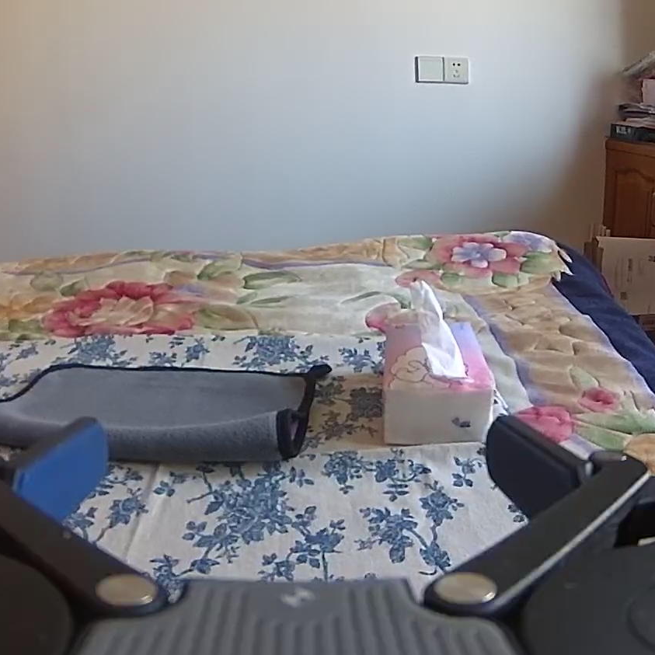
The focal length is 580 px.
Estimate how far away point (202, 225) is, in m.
1.80
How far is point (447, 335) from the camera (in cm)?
46.1
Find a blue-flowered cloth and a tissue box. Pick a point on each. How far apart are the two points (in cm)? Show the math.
Blue-flowered cloth: at (357, 507), depth ≈ 36.9 cm
Tissue box: at (426, 409), depth ≈ 43.4 cm
Offset across the image ≈ 8.1 cm
Depth offset = 43.4 − 36.9 = 6.5 cm
Distance = √(offset across the image² + depth offset²) = √(8.1² + 6.5²) = 10.4 cm
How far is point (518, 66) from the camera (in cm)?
161.1
